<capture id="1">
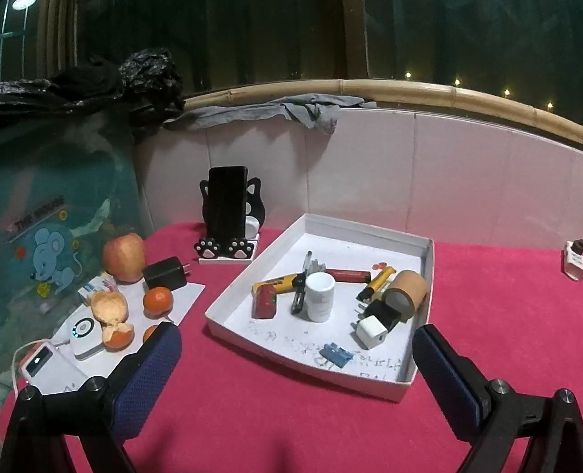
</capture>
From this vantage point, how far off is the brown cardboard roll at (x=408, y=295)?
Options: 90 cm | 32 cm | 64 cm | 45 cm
32 cm
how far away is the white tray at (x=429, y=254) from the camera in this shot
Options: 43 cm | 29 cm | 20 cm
43 cm
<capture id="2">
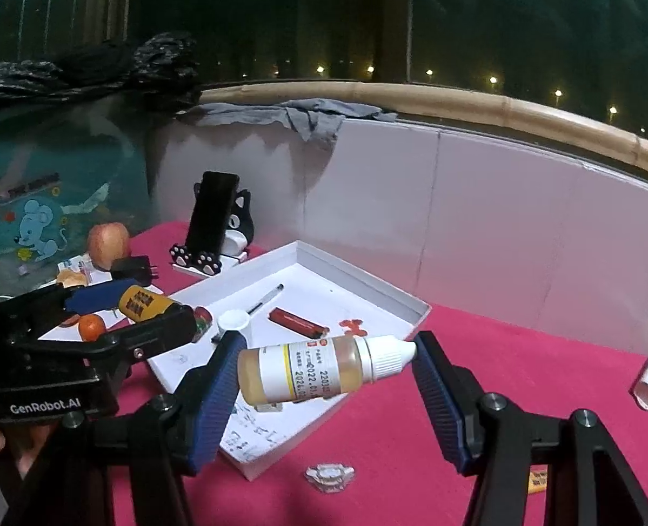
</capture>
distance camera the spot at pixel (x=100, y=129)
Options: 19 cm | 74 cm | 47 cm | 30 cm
47 cm
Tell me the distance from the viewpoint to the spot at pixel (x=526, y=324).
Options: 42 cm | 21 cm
42 cm
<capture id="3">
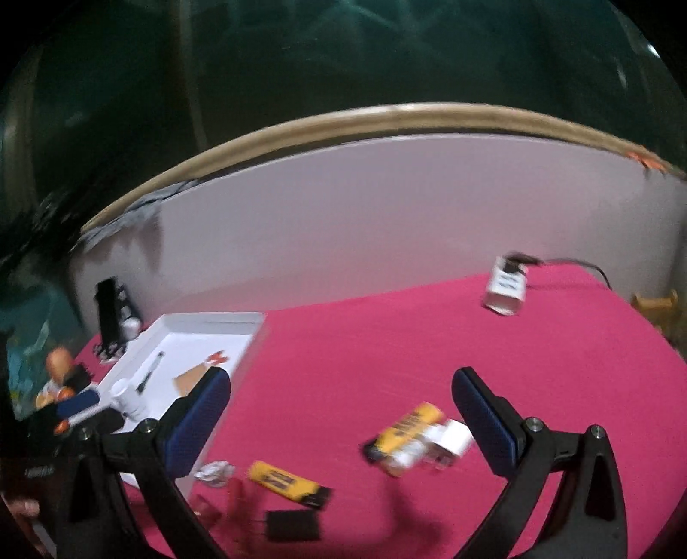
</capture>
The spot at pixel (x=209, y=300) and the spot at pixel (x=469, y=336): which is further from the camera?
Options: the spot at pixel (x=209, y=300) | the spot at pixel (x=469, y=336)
the spot at pixel (x=209, y=300)
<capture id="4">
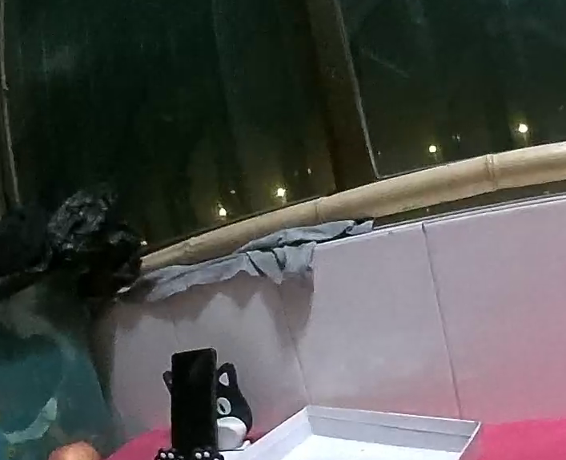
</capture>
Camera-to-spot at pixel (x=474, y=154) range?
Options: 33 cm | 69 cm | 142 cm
69 cm
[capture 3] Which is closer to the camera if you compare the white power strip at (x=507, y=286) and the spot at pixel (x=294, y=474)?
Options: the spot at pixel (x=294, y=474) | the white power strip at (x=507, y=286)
the spot at pixel (x=294, y=474)
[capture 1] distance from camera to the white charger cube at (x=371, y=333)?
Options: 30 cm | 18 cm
30 cm
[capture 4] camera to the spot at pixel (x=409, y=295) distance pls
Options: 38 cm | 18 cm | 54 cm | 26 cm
54 cm
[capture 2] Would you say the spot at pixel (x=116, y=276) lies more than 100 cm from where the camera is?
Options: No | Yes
No
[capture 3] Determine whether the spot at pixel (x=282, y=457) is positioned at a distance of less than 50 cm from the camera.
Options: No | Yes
Yes
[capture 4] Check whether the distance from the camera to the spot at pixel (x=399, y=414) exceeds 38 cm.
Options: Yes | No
Yes
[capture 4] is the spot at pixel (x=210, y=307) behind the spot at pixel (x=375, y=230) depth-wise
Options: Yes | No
Yes
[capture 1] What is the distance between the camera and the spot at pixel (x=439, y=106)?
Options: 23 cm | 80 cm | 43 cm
43 cm
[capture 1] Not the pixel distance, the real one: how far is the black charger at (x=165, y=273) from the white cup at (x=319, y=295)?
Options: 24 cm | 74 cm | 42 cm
24 cm
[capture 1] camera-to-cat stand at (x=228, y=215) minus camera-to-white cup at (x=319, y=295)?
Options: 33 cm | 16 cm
16 cm
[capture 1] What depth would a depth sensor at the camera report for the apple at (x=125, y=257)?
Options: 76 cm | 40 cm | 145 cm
40 cm
